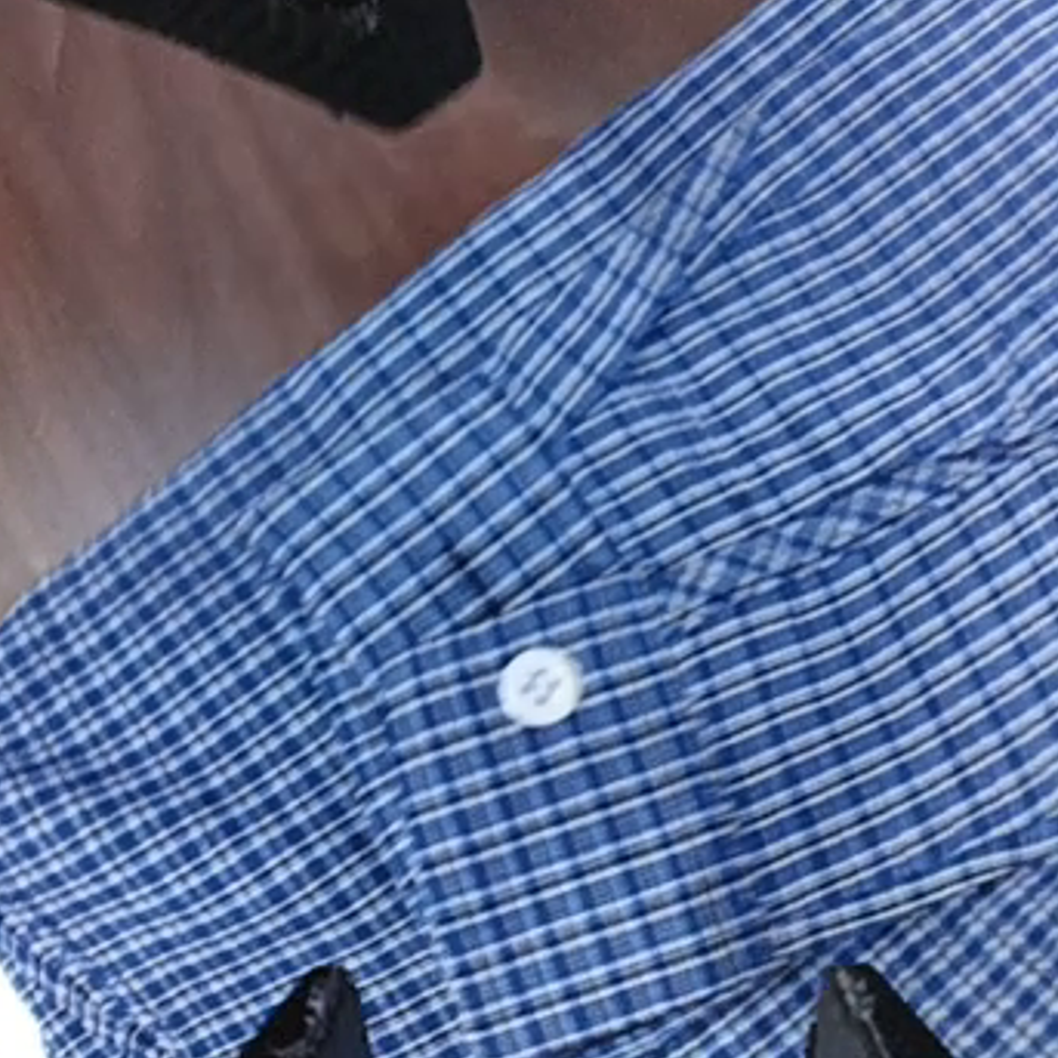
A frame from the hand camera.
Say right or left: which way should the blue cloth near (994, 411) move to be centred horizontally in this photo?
left
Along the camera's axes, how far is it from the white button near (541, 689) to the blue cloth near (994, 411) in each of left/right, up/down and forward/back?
79 mm to the right / 46 mm up / 4 mm forward
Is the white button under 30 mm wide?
yes
